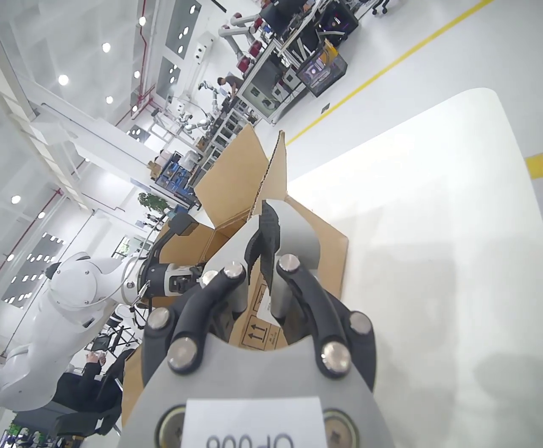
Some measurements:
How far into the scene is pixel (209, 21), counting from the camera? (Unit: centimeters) 446.2 cm
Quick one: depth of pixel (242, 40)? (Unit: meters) 3.528 m
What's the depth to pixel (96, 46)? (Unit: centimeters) 373.5 cm
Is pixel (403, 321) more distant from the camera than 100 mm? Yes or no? yes
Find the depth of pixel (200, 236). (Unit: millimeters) 469 mm
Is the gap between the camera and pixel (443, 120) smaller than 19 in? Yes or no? yes
